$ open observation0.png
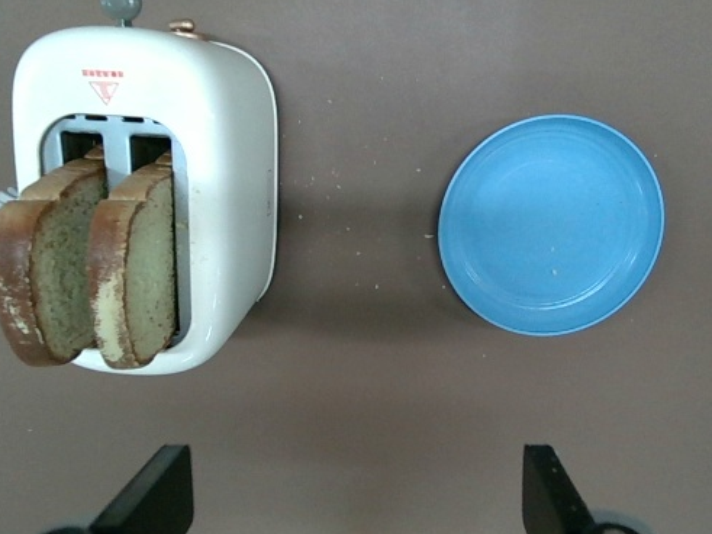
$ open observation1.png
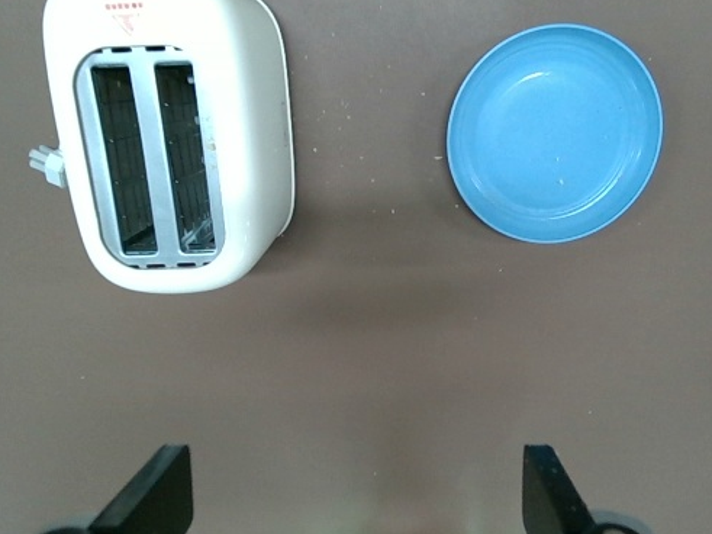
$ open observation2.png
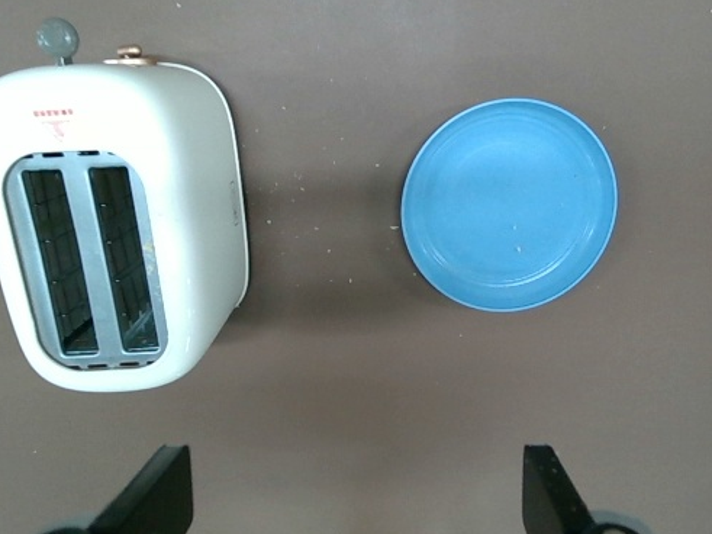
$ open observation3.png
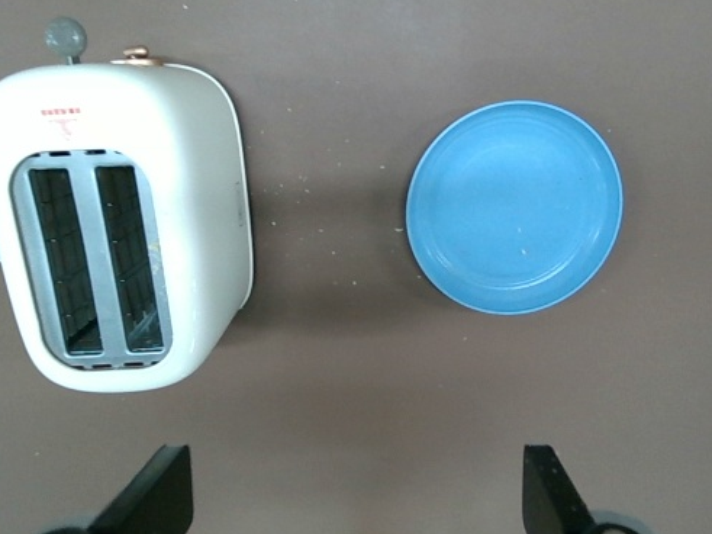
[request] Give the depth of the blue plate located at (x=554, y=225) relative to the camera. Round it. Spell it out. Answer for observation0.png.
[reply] Fifty-one centimetres
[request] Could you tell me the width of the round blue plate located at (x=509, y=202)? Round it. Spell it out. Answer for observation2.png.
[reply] Twenty centimetres
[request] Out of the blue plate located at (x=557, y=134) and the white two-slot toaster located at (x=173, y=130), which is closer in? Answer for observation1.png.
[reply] The white two-slot toaster
